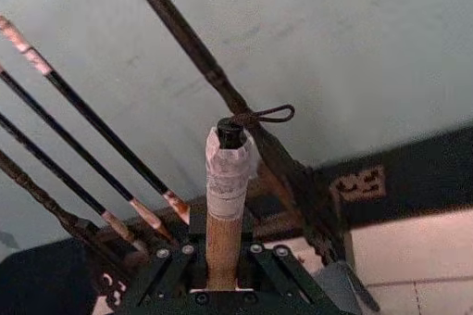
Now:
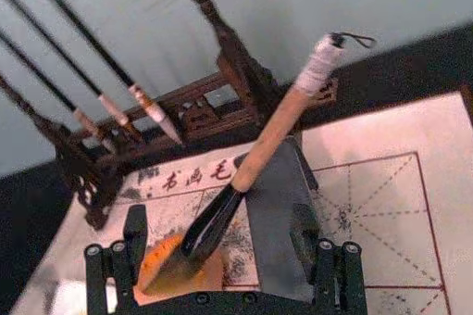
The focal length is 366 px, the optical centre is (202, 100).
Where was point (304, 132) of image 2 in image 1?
[352, 233]
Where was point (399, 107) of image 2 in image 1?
[464, 210]
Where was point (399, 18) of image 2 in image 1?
[447, 102]
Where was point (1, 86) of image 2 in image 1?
[28, 187]
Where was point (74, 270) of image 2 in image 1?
out of view
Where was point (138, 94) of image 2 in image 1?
[172, 201]
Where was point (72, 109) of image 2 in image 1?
[101, 211]
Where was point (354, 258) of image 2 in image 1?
on the gripper
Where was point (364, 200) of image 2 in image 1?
out of view
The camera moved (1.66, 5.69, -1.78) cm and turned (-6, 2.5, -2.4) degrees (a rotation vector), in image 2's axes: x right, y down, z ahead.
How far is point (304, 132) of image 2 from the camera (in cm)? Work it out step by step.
Match in image 1: (352, 233)
Lens distortion: small
Without the rotation = (352, 233) rotated by (6, -2.5, 2.4) degrees = (325, 195)
Disparity in y = 195 - 132 = 63 px
Pixels from centre = 195 - 100 = 95 px
Depth = (focal length * move down - pixels from centre * move ahead) / disparity = (366 * 5.69 - 95 * (-1.78)) / 63 = (2082.54 - (-169.1)) / 63 = 2251.64 / 63 = 35.7 cm
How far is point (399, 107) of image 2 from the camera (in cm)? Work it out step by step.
Match in image 1: (464, 210)
Lens distortion: small
Without the rotation = (464, 210) rotated by (6, -2.5, 2.4) degrees = (430, 177)
Disparity in y = 177 - 107 = 70 px
Pixels from centre = 177 - 100 = 77 px
Depth = (focal length * move down - pixels from centre * move ahead) / disparity = (366 * 5.69 - 77 * (-1.78)) / 70 = (2082.54 - (-137.06)) / 70 = 2219.6 / 70 = 31.7 cm
